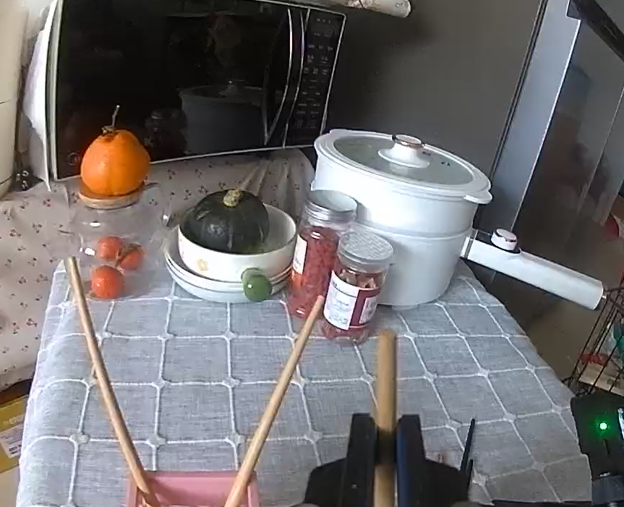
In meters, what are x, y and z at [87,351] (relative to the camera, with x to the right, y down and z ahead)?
(-0.242, 0.093, 0.422)

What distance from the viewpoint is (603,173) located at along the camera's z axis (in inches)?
38.69

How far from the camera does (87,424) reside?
0.344 m

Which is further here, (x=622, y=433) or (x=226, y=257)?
(x=226, y=257)

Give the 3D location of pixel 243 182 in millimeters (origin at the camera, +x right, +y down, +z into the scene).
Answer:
(-119, -122, 754)

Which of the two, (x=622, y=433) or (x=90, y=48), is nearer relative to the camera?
(x=622, y=433)

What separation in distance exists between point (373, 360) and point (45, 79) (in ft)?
1.749

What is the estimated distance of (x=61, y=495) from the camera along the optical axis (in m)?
0.278

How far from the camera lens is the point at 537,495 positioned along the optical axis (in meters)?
0.330

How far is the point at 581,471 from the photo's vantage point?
1.164ft

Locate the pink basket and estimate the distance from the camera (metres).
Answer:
(187, 505), 0.232 metres

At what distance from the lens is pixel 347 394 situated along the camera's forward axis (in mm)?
431

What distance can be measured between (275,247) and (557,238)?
71.8 cm

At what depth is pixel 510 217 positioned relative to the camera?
27.59 inches

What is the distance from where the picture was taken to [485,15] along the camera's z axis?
0.654 m

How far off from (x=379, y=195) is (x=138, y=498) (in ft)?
1.268

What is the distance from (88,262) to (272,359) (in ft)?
0.827

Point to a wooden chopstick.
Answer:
(384,491)

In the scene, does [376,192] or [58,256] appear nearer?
[376,192]
